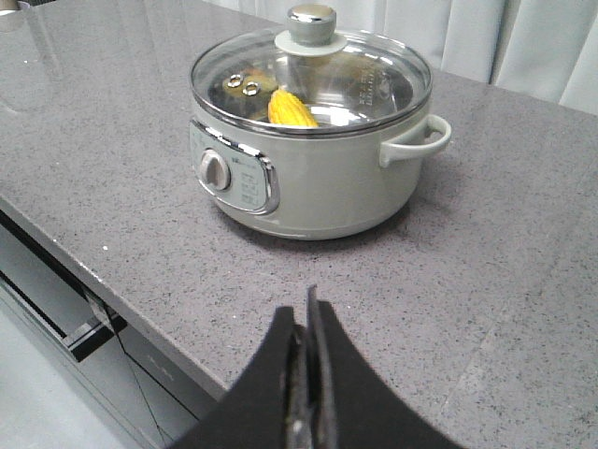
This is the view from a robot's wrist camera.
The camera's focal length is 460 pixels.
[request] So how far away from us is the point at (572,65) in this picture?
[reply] about 66.5 centimeters
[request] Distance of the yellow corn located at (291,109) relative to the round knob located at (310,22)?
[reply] about 10.3 centimeters
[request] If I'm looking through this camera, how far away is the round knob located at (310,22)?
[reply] about 41.2 centimeters
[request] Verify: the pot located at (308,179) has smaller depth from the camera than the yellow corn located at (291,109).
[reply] yes
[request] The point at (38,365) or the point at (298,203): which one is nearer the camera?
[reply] the point at (298,203)
